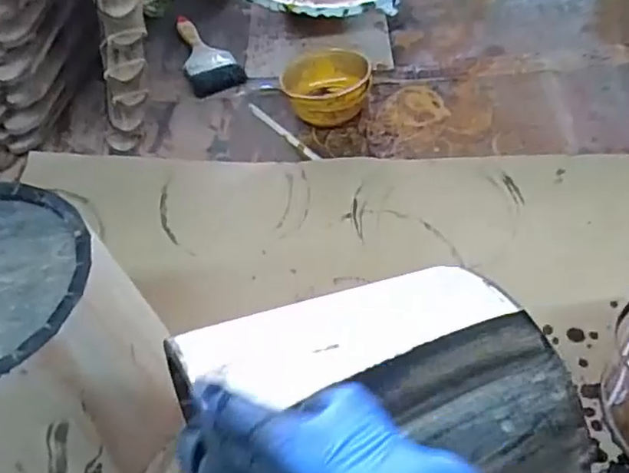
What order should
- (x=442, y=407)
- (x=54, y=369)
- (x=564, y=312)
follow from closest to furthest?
1. (x=442, y=407)
2. (x=54, y=369)
3. (x=564, y=312)

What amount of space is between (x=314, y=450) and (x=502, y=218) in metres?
0.52

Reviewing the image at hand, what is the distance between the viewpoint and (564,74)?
81.5 centimetres

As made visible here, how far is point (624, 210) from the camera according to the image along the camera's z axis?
2.216 ft

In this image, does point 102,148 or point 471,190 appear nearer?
point 471,190

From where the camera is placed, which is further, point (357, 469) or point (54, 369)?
point (54, 369)

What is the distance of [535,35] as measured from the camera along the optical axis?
2.919 ft

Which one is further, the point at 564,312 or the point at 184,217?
the point at 184,217

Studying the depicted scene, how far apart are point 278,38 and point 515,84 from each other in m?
0.35

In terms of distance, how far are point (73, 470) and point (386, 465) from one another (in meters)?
0.34

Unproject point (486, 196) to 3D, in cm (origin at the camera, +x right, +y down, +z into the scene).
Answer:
(20.0, -4.6, 69.6)

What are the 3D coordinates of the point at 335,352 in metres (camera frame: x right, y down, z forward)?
(0.012, 0.064, 0.331)

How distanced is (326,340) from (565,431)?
14.8 cm

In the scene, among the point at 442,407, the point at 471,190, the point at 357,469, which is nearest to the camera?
the point at 357,469

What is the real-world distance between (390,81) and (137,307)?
0.50 metres

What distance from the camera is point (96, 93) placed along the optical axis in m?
0.81

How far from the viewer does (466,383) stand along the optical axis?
0.33 meters

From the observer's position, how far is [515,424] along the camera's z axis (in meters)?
0.33

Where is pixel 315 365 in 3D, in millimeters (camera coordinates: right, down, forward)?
(1, 69, 322)

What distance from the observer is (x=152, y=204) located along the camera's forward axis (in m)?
0.71

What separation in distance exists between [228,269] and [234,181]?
4.89 inches

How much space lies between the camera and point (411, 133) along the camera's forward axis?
779 millimetres

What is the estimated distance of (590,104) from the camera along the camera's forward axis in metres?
0.78
